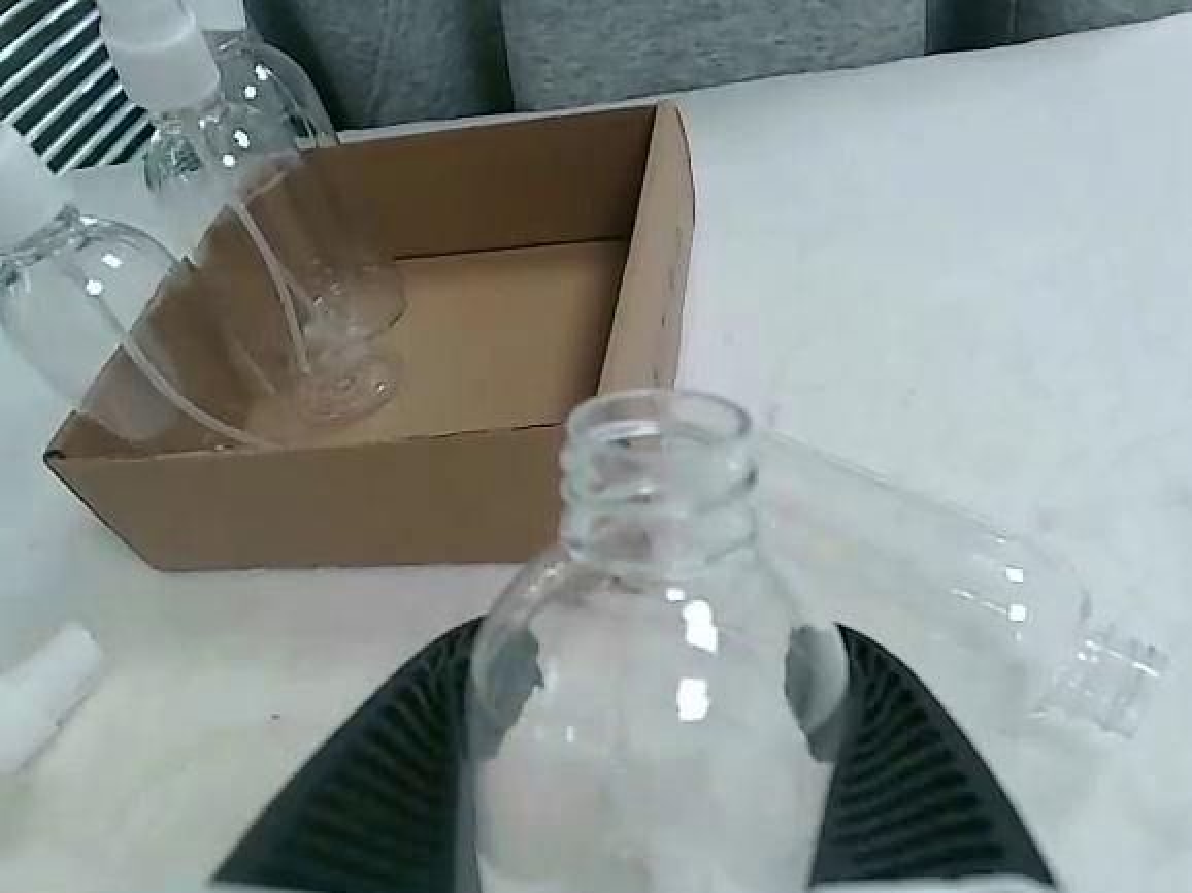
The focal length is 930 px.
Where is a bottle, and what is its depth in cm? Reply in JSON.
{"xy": [221, 155], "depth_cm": 24.7}
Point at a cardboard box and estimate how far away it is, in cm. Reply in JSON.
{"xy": [539, 236], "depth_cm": 34.5}
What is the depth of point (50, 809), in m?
0.225
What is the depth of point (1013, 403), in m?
0.264
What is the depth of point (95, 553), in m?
0.280
